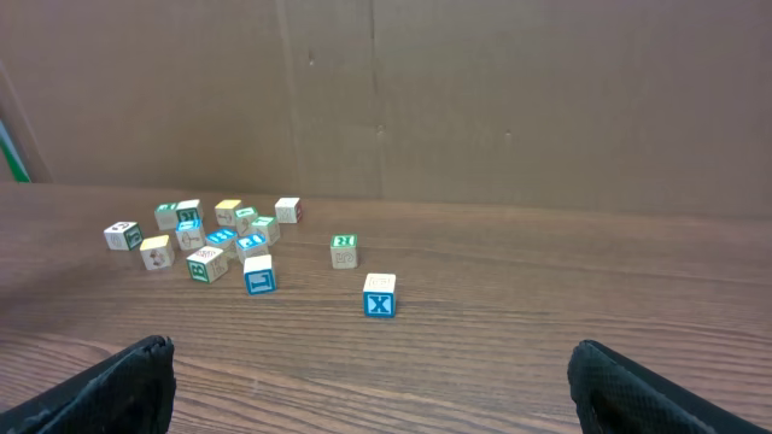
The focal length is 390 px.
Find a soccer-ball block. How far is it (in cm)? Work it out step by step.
Location: (379, 293)
Edges: (379, 274), (379, 316)
Size in pixels = 316 - 274 = 42 px
Real size ≈ 4.1 cm
Distance = focal length · real size / size in pixels = 390 · 4.1 / 42 = 38.1 cm
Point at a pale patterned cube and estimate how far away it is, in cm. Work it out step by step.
Location: (122, 234)
Edges: (118, 222), (129, 250)
Size in pixels = √((129 - 118)² + (250 - 222)²) = 30 px
Real size ≈ 4.2 cm
Distance = focal length · real size / size in pixels = 390 · 4.2 / 30 = 54.6 cm
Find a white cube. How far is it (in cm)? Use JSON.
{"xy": [287, 205], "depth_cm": 57.7}
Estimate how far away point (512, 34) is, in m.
0.508
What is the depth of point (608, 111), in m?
0.520
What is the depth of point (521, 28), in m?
0.502
